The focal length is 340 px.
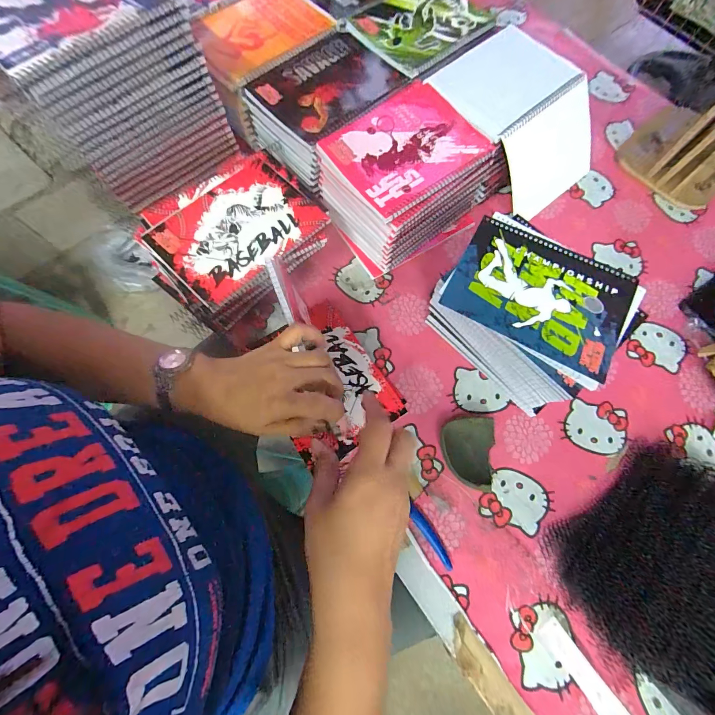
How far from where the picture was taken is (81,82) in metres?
0.38

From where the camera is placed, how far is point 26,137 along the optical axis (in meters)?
0.94

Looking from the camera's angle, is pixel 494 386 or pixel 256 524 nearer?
pixel 256 524

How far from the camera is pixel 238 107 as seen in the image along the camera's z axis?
1.771ft

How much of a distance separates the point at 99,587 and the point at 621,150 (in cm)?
88.6

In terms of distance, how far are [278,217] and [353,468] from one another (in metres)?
0.37

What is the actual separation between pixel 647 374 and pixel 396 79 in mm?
562

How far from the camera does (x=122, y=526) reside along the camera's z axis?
210mm

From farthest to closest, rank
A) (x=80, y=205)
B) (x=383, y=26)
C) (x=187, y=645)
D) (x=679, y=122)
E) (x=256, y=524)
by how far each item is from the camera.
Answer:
(x=80, y=205) > (x=679, y=122) > (x=383, y=26) > (x=256, y=524) > (x=187, y=645)

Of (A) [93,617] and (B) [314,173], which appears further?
(B) [314,173]

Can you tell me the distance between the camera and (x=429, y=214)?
47.8cm

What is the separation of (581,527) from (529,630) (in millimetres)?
134

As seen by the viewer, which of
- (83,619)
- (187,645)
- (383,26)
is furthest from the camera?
(383,26)

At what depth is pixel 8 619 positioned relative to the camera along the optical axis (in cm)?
16.0

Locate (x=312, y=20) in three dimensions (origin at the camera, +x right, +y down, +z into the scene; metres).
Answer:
(-0.073, -0.542, 0.551)

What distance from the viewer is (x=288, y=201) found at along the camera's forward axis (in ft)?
1.54

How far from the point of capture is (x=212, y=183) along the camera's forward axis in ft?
1.57

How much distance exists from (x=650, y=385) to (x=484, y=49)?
0.56 meters

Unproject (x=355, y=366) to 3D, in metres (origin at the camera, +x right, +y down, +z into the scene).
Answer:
(-0.002, 0.013, 0.474)

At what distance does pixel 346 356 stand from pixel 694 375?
49.0 centimetres

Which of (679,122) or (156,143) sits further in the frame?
(679,122)

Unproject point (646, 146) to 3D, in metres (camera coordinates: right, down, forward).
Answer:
(0.511, -0.373, 0.604)

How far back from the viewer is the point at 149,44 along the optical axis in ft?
1.31
